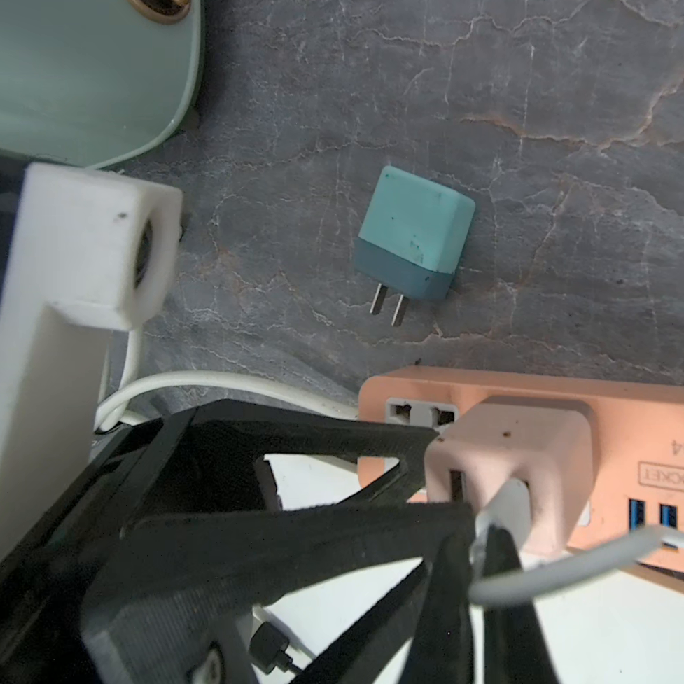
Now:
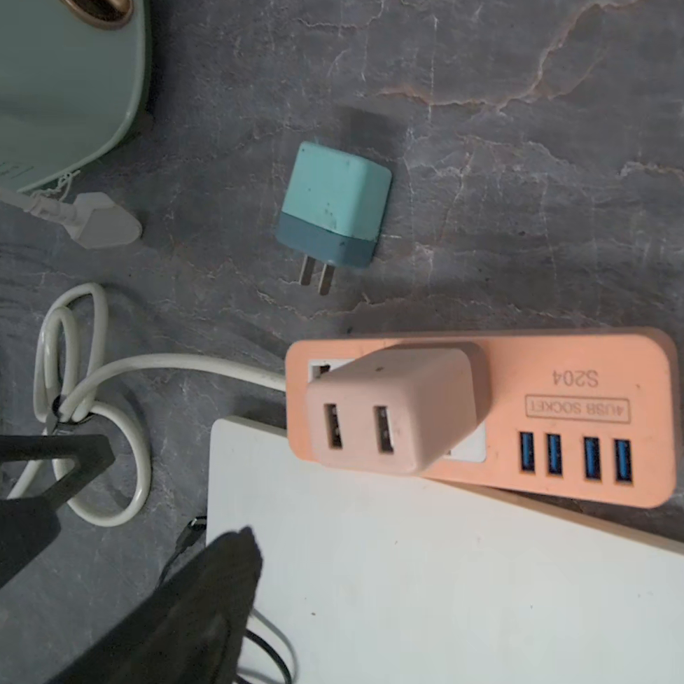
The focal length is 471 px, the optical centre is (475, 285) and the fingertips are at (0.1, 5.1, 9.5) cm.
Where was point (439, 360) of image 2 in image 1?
[566, 428]
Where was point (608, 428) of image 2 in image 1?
out of view
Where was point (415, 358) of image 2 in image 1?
[539, 422]
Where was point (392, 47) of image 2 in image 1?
[481, 71]
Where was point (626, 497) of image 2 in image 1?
out of view
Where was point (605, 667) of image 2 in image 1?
out of view
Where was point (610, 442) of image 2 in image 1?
out of view
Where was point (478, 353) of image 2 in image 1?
[591, 414]
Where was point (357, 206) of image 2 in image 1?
[445, 241]
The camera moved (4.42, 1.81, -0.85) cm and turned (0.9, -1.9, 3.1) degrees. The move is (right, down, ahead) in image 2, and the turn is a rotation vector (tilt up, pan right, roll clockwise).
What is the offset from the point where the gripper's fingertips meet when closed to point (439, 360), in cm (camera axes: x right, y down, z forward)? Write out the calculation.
Same point in image 1: (566, 428)
Lens distortion: small
With the camera's turn undone = (566, 428) rotated by (-0.9, 1.9, -3.1) degrees = (591, 432)
Shift in x = 591 - 439 = 152 px
Pixels from centre = 591 - 475 = 116 px
Depth = (focal length * move right - pixels from centre * move ahead) / shift = (471 * 4.42 - 116 * (-0.85)) / 152 = (2081.82 - (-98.6)) / 152 = 2180.42 / 152 = 14.3 cm
Right of the camera ≈ -1.1 cm
Down from the camera ≈ 2.1 cm
From the fingertips = (right, down, depth) - fingertips = (-1.1, 2.1, 14.3) - (0.1, 5.1, 9.5) = (-1.2, -3.0, 4.8) cm
Between the fingers? no
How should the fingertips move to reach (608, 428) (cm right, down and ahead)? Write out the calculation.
Same point in image 1: out of view, so can't triangulate
Depth by eye ≈ 14.6 cm
Right of the camera ≈ 4.1 cm
Down from the camera ≈ 4.1 cm
From the fingertips = (right, down, depth) - fingertips = (4.1, 4.1, 14.6) - (0.1, 5.1, 9.5) = (4.0, -1.0, 5.1) cm
Between the fingers? no
